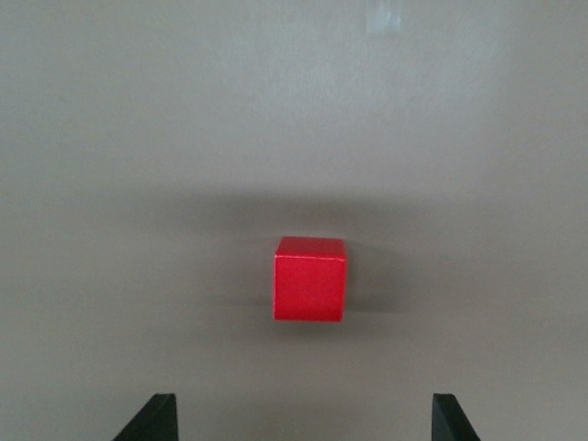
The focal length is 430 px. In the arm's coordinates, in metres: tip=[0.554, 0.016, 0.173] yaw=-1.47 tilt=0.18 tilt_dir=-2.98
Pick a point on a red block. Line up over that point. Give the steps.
Red block: at (308, 280)
Going straight down, the gripper lands at: (314, 280)
Offset right in the image ≈ -0.004 m
Offset up in the image ≈ -0.001 m
Image right, in the arm's axes = (cos(yaw), sin(yaw)) = (cos(-1.47), sin(-1.47)) = (0.101, -0.995)
Image up, in the arm's axes = (-sin(yaw), cos(yaw)) = (0.995, 0.101)
Move = offset right * image right + offset up * image up = -0.004 * (0.101, -0.995) + (-0.001) * (0.995, 0.101) = (-0.001, 0.004) m
Target = tip + move = (0.554, 0.016) + (-0.001, 0.004) = (0.553, 0.020) m
Length of the move = sqrt((-0.001)^2 + 0.004^2) = 0.004 m
Already lined up (within 0.02 m)? 0.004 < 0.02, so yes
